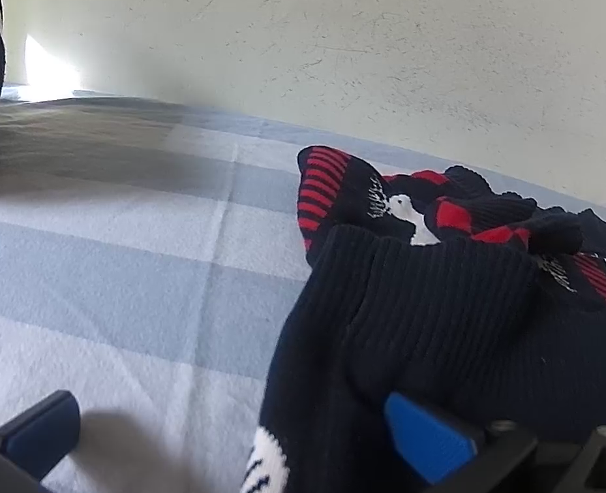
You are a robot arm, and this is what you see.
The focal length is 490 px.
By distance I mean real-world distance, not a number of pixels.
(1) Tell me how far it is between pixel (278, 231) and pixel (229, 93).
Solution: 0.214 m.
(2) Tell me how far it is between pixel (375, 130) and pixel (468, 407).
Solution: 0.322 m.
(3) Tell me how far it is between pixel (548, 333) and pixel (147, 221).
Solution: 0.194 m.
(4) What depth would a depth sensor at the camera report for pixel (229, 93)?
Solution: 0.415 m.
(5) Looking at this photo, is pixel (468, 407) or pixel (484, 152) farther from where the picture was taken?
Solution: Pixel (484, 152).
